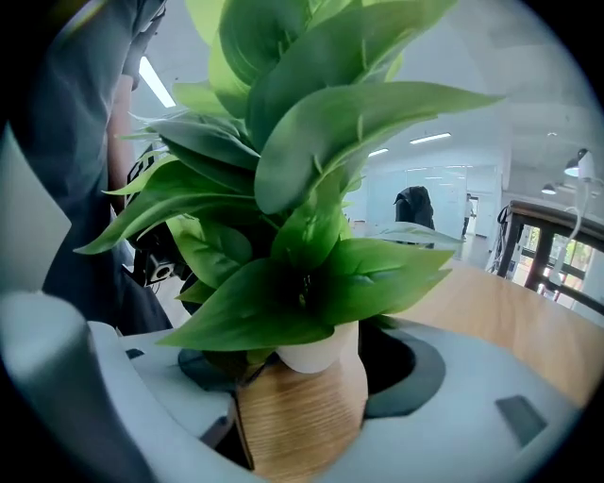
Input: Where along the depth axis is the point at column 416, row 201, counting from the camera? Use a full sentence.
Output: The distance between the lens and the point at column 416, row 201 is 134 cm.
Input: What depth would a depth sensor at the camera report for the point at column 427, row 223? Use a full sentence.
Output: The camera is separated from the point at column 427, row 223 by 136 cm.
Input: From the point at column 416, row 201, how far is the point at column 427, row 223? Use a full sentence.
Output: In the real scene, the point at column 416, row 201 and the point at column 427, row 223 are separated by 30 cm, point to point.
